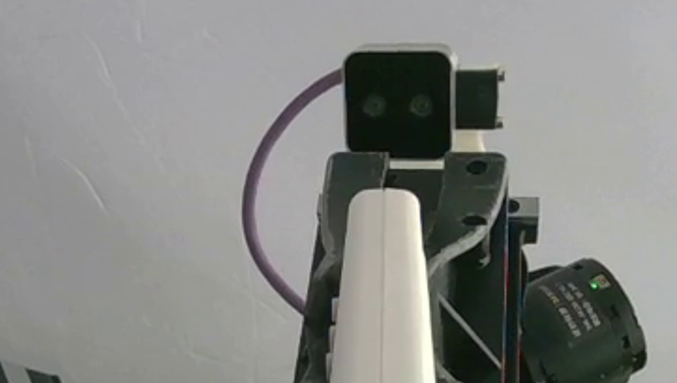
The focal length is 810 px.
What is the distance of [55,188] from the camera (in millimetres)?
809

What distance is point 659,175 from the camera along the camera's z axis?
819 mm

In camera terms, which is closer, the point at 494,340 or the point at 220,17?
the point at 494,340

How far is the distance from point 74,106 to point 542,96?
45.4cm

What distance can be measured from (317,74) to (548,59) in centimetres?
22.7

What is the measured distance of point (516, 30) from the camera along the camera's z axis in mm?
807

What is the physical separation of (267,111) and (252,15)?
0.089 meters

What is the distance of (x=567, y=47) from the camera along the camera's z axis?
808 millimetres

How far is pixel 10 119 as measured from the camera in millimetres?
804

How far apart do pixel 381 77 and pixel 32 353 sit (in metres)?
0.632

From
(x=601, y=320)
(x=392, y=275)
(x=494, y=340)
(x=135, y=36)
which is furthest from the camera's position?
(x=135, y=36)

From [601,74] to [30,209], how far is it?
0.574m

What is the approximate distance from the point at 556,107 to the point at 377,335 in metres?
0.722

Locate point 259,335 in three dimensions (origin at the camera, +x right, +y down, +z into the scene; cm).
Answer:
(-8.0, 14.7, 82.5)

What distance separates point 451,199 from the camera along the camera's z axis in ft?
0.851

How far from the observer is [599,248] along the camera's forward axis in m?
0.823

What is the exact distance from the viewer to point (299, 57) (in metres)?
0.805

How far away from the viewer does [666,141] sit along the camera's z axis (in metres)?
0.817

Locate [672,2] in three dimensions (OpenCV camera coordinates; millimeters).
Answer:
(330, -185, 806)

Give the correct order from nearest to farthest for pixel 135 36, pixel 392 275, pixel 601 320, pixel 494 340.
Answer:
1. pixel 392 275
2. pixel 494 340
3. pixel 601 320
4. pixel 135 36

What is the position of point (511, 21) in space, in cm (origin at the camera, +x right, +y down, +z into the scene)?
(16.9, -16.3, 80.5)

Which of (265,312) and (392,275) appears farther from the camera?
(265,312)

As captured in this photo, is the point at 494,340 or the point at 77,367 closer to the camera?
the point at 494,340
